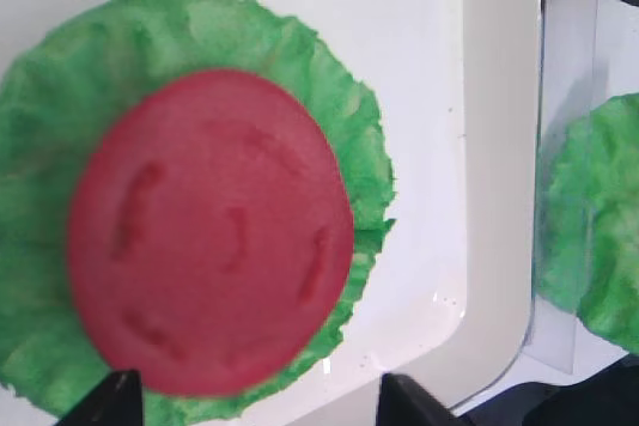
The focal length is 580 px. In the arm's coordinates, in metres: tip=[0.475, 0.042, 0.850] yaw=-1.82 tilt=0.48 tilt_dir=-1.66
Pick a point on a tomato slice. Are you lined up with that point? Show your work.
Tomato slice: at (212, 230)
Where the gripper would land: (210, 345)
Error right in the image ≈ 0.002 m
Error up in the image ≈ 0.029 m
Image right, in the arm's axes = (cos(yaw), sin(yaw)) = (cos(-1.82), sin(-1.82)) = (-0.247, -0.969)
Image up, in the arm's axes = (-sin(yaw), cos(yaw)) = (0.969, -0.247)
Move = error right · image right + error up · image up = 0.002 · (-0.247, -0.969) + 0.029 · (0.969, -0.247) = (0.028, -0.009) m
Goal = tip + move = (0.475, 0.042) + (0.028, -0.009) = (0.503, 0.033) m
Length of the move = √(0.028² + (-0.009)²) = 0.029 m
Lined up (within 0.02 m)? 0.029 ≥ 0.02, so no
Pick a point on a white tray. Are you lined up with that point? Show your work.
White tray: at (449, 66)
Where the gripper would land: (210, 345)
Error right in the image ≈ 0.106 m
Error up in the image ≈ 0.066 m
Image right, in the arm's axes = (cos(yaw), sin(yaw)) = (cos(-1.82), sin(-1.82)) = (-0.247, -0.969)
Image up, in the arm's axes = (-sin(yaw), cos(yaw)) = (0.969, -0.247)
Move = error right · image right + error up · image up = 0.106 · (-0.247, -0.969) + 0.066 · (0.969, -0.247) = (0.038, -0.119) m
Goal = tip + move = (0.475, 0.042) + (0.038, -0.119) = (0.513, -0.077) m
Length of the move = √(0.038² + (-0.119)²) = 0.125 m
Lined up (within 0.02 m)? 0.125 ≥ 0.02, so no
